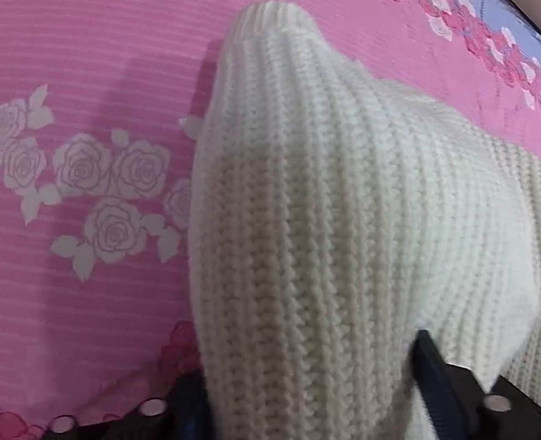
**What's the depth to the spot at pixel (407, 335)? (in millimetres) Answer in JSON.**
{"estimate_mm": 90}

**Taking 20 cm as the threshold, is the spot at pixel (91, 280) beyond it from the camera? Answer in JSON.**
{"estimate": false}

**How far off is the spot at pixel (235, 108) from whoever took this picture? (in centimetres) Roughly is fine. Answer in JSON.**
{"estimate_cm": 10}

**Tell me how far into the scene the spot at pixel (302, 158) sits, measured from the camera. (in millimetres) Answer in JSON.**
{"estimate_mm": 87}

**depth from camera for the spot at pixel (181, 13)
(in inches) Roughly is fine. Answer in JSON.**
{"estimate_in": 6}

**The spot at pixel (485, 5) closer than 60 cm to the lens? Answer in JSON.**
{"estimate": true}

